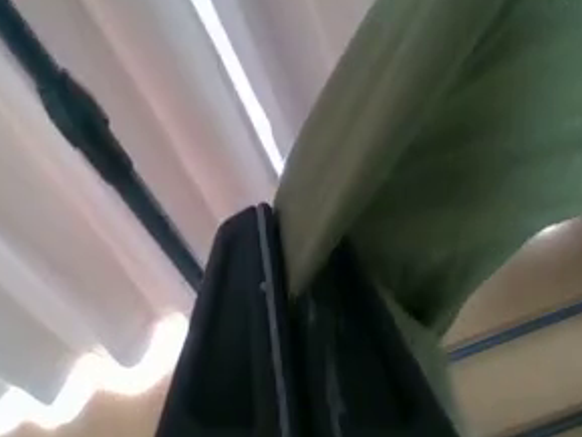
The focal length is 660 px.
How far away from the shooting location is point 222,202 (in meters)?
1.004

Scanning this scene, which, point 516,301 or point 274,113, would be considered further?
point 516,301

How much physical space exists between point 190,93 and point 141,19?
11.7cm

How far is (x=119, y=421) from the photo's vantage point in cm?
119.9

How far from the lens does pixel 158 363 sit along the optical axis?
1.237m

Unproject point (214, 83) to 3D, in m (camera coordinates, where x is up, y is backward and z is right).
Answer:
(0.162, -0.803, -0.094)

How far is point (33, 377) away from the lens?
3.852 feet

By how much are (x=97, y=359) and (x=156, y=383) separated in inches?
4.83

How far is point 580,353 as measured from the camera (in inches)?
40.82

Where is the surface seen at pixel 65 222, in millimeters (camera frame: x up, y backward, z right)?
(-5, -921, -323)

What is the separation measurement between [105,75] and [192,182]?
0.226 metres

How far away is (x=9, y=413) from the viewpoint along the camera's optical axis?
4.132ft

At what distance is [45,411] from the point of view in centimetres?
125.8

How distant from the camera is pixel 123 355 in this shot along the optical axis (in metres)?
1.203

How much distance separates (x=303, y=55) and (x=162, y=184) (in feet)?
0.858

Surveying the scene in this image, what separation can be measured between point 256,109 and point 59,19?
10.34 inches

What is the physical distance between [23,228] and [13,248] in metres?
0.044

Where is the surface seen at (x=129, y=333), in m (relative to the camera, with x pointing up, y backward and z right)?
(-0.208, -1.172, -0.293)

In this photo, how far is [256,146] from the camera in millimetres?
893
